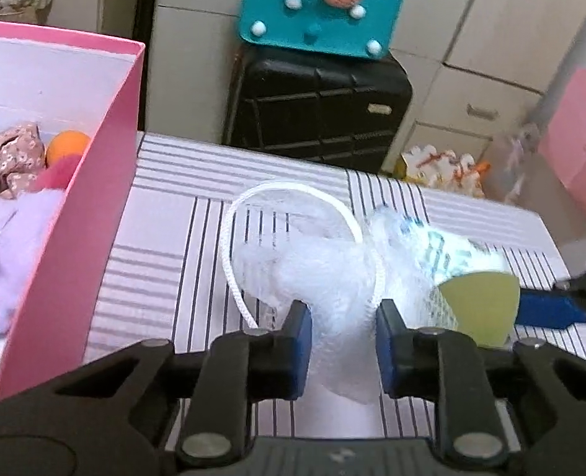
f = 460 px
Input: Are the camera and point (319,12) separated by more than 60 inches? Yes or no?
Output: No.
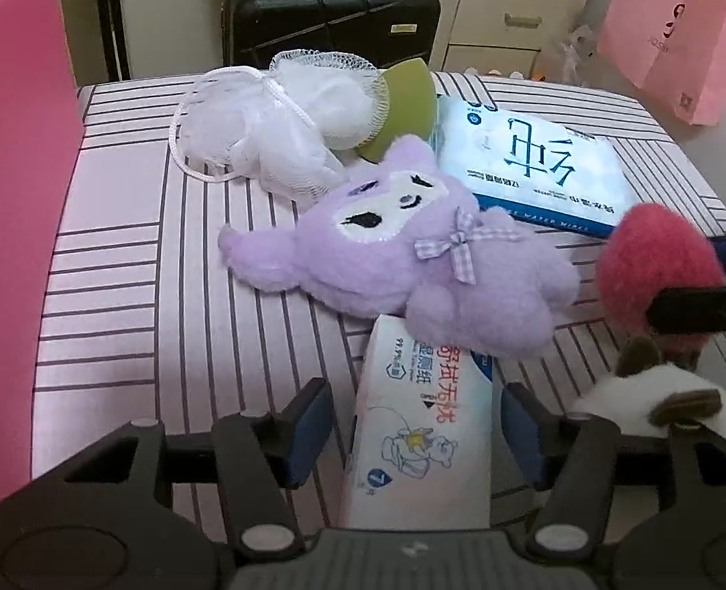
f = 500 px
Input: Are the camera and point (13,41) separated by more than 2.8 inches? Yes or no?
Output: Yes.
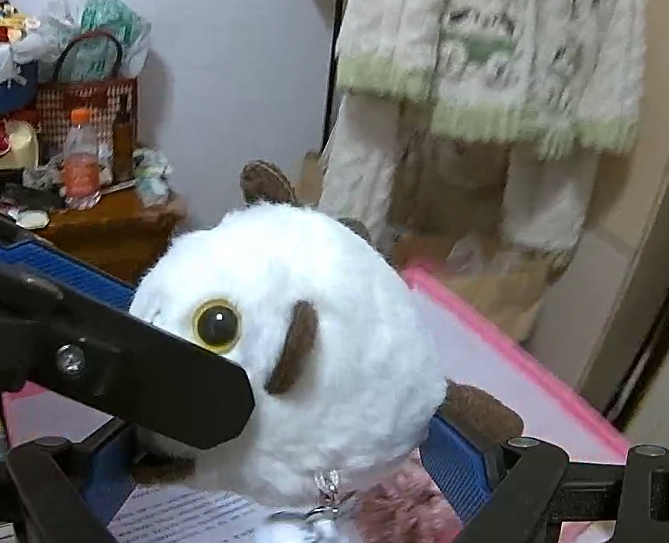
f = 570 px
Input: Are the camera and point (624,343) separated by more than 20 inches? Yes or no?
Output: Yes.
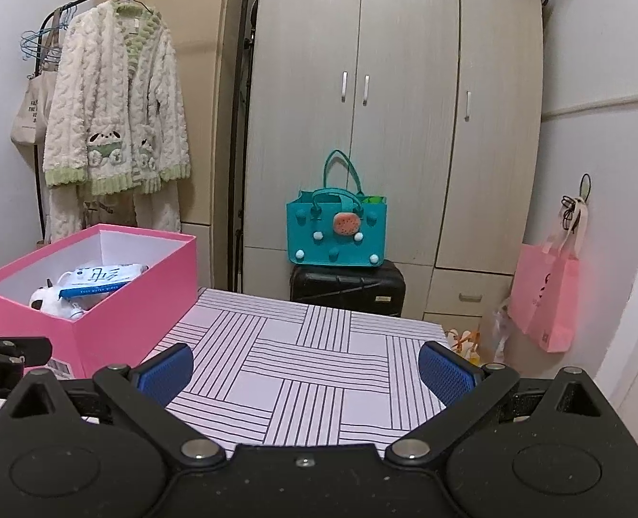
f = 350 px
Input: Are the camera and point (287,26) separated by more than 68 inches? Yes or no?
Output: No.
